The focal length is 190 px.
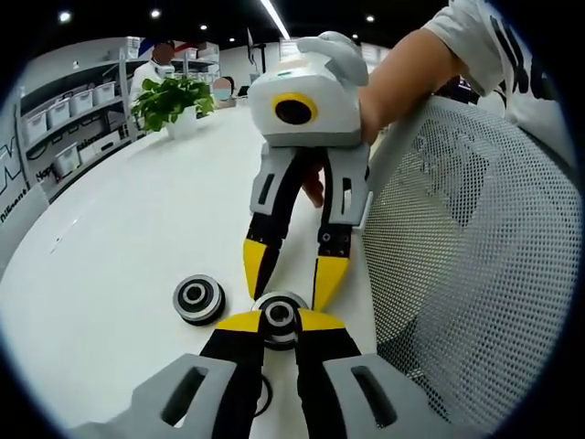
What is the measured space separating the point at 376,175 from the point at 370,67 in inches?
191.15

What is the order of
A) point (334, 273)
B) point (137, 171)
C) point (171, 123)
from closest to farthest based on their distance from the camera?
point (334, 273)
point (137, 171)
point (171, 123)

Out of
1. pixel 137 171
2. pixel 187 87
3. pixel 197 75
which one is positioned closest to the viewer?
pixel 137 171

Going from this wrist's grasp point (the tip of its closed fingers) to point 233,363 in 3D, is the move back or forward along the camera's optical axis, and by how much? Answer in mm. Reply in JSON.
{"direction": "back", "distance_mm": 59}

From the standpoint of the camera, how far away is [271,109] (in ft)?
0.34

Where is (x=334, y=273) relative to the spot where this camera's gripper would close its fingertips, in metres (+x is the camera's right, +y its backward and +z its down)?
(0.027, -0.007, -0.026)

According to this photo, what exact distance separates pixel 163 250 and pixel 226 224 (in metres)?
0.09

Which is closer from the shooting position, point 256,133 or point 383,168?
point 383,168

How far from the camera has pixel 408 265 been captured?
164 millimetres

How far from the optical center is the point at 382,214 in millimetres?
231

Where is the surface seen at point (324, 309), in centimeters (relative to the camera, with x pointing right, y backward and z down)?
(3.0, -14.4, 6.9)

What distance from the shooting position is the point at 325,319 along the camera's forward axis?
9.2 cm

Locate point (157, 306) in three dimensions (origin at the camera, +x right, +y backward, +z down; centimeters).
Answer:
(-12.0, -13.7, 7.7)

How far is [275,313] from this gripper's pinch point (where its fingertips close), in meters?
0.02

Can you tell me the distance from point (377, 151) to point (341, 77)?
0.19 meters

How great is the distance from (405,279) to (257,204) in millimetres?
156

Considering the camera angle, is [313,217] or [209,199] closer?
[313,217]

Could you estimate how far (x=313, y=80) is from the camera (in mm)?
84

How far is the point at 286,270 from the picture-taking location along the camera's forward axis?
0.18 meters

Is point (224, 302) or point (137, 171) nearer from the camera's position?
point (224, 302)

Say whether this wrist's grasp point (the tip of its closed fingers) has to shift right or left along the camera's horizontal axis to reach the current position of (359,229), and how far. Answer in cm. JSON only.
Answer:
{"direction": "right", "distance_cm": 4.5}

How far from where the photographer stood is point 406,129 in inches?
8.03

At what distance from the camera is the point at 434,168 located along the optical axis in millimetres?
162

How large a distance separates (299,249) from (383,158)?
18.0 centimetres

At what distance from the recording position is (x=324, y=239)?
0.423 feet

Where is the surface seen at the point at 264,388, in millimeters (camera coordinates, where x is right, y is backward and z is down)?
(-16, -94, 110)

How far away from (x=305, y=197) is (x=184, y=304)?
0.675ft
